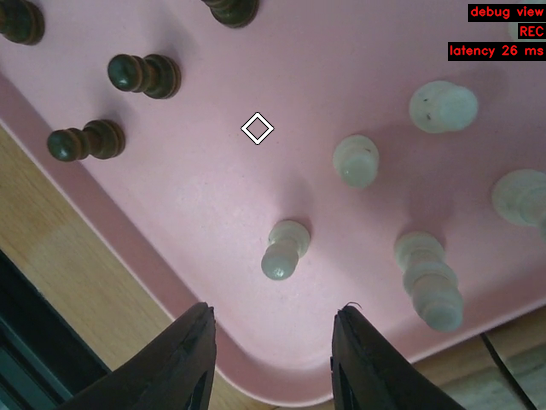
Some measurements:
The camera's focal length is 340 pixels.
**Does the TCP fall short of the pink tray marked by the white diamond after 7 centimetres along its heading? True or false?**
False

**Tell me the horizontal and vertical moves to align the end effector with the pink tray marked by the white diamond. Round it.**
1 centimetre to the left, 4 centimetres up

